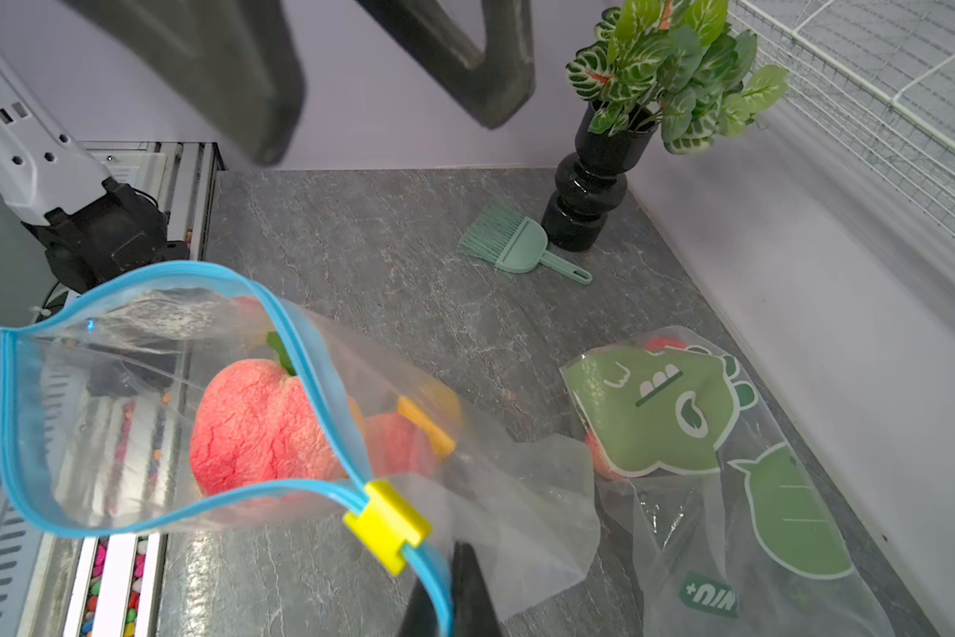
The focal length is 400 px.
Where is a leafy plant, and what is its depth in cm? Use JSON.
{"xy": [663, 70], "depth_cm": 41.3}
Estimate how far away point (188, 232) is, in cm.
51.8
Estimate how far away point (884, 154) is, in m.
0.326
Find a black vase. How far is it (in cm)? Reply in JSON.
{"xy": [588, 193], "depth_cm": 55.0}
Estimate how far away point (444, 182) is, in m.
0.665
